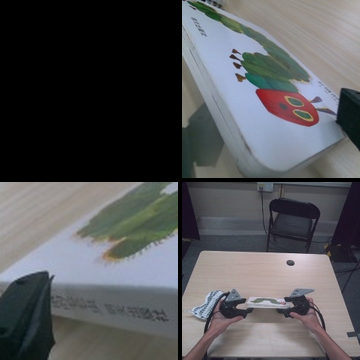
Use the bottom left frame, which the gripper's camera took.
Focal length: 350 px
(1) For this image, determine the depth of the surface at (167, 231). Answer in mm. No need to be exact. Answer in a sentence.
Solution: Relative to the camera, the surface at (167, 231) sits at a depth of 102 mm.
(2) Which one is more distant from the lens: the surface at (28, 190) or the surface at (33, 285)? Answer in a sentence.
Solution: Comparing the surface at (28, 190) with the surface at (33, 285), the object at greater depth is the surface at (28, 190).
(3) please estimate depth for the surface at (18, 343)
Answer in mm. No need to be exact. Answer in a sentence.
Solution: From the look of it, the surface at (18, 343) is 75 mm from the camera.
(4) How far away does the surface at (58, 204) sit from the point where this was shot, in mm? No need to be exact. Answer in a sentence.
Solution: From where the picture was taken, the surface at (58, 204) is about 227 mm away.
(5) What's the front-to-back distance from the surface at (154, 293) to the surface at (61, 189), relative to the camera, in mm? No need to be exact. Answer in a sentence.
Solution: The front-to-back separation from the surface at (154, 293) back to the surface at (61, 189) is 160 mm.
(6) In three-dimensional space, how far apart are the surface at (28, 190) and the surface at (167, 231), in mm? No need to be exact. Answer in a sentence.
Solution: A string stretched from the surface at (28, 190) to the surface at (167, 231) would measure 150 mm.
